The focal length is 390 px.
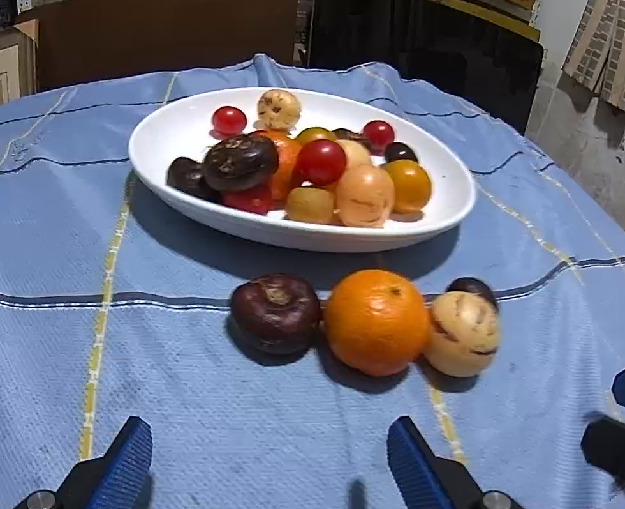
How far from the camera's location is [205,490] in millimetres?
120

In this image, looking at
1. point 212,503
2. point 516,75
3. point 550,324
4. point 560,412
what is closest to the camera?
point 212,503

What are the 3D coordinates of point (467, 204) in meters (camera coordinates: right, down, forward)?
(0.103, -0.036, 0.245)

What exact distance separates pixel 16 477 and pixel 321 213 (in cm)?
20.2

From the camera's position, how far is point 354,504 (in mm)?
125

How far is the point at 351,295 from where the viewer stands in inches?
6.23

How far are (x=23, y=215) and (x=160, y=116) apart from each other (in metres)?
0.133

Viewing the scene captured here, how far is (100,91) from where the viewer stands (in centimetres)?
44.4

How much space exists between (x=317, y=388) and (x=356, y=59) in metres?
1.248

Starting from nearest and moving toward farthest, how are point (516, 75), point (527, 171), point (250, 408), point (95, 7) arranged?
point (250, 408), point (527, 171), point (95, 7), point (516, 75)

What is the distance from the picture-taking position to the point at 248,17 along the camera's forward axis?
3.538 feet

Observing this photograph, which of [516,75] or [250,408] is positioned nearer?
[250,408]

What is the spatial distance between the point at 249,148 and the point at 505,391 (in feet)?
0.602

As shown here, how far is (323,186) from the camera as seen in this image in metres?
0.229

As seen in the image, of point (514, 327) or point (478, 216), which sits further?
point (478, 216)

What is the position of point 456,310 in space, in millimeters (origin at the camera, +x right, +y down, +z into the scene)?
(65, 23, 167)

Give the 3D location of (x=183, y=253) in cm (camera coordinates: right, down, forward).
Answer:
(-7.3, -0.2, 21.4)

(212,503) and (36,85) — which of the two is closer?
(212,503)

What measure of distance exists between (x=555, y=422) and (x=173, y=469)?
189 millimetres

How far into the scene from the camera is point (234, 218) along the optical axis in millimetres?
188

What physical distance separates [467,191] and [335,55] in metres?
1.076

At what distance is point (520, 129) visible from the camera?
4.875 ft

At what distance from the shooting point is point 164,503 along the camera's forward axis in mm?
112
